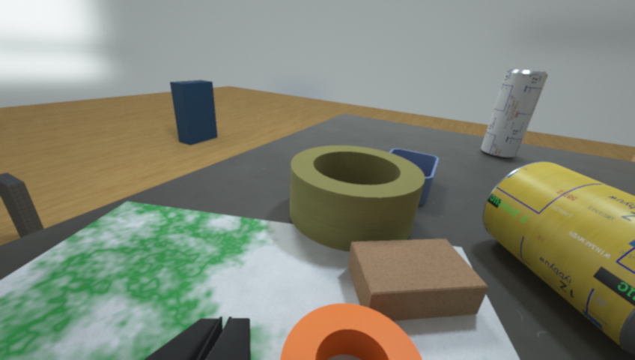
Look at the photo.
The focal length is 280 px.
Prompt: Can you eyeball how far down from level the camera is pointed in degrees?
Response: Around 25°

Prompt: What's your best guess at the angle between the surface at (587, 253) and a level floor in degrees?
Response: Around 71°

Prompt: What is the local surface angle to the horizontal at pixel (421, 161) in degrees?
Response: Around 90°

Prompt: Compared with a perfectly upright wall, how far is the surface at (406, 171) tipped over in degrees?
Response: Around 90°

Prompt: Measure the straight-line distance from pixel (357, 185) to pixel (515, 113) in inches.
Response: Around 14.2 inches

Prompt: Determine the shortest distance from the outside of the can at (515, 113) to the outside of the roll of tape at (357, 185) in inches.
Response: Around 10.7 inches

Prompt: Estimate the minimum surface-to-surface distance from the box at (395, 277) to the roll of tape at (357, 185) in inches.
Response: Around 0.6 inches

